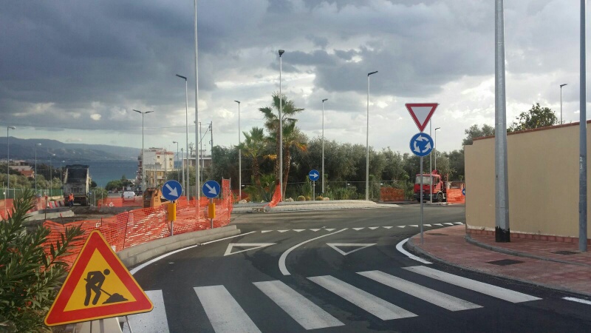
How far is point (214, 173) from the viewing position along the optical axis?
59.6m

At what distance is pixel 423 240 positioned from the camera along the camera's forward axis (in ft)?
46.6

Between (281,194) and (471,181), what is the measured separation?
21.7 m

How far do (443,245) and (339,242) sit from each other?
3041 millimetres

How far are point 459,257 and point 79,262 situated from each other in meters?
8.65

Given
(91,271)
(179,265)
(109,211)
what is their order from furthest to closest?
(109,211), (179,265), (91,271)

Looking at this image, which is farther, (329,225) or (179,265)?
(329,225)

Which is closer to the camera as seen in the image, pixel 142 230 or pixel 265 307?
pixel 265 307

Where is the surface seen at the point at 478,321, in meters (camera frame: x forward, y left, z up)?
(6.28, -2.26, -1.92)

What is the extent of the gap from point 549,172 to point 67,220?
2286 centimetres

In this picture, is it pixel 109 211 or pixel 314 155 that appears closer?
pixel 109 211

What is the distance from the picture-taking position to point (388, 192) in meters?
48.3

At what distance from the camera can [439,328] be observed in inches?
236

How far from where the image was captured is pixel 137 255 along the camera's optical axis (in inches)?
463

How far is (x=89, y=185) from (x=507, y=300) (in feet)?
172

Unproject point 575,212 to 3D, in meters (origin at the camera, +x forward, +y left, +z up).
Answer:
(12.65, -6.99, -1.13)

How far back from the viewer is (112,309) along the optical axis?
4.62m

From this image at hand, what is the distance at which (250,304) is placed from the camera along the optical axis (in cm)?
736

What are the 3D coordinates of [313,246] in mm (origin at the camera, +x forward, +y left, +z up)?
(14164, -505, -2217)

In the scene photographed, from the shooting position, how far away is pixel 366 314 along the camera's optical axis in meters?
6.70

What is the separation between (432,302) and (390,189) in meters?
41.8

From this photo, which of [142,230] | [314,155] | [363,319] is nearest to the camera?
[363,319]

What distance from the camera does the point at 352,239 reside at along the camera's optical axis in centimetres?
1573
